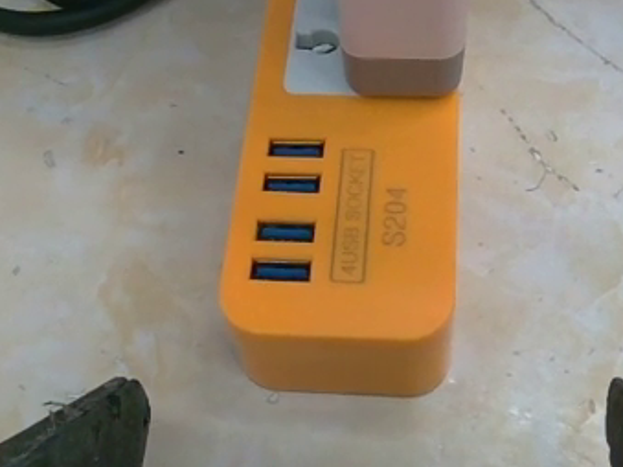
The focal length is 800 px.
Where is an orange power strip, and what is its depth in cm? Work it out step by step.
Location: (340, 247)
Edge pixels: (244, 139), (458, 164)
Span in pixels = sqrt((458 - 244)^2 + (164 - 139)^2) = 215 px
True span ≈ 4.8 cm
Distance = focal length * true span / span in pixels = 800 * 4.8 / 215 = 17.9 cm
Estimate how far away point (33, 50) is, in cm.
23.5
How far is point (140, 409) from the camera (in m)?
0.150
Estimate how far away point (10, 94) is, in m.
0.228
